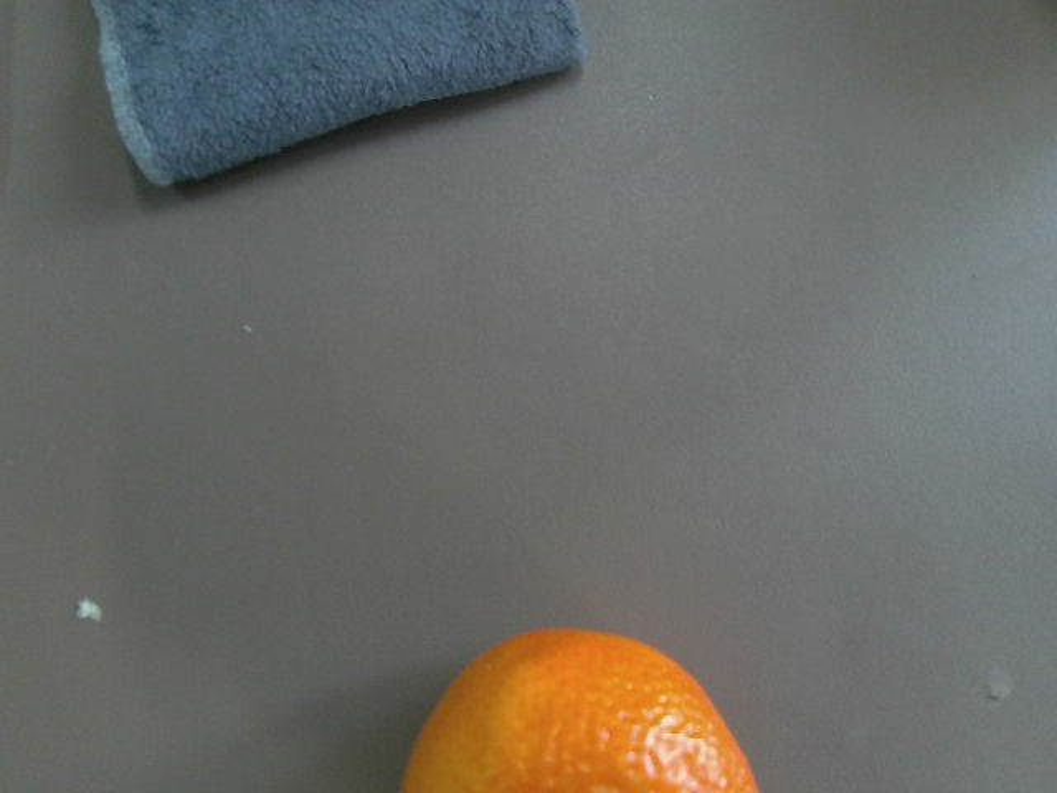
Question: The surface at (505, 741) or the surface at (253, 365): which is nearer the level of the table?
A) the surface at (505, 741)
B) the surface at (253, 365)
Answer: B

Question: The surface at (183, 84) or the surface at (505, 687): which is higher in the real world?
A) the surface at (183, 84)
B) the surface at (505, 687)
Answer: B

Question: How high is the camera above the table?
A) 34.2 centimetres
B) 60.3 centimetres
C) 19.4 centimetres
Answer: C

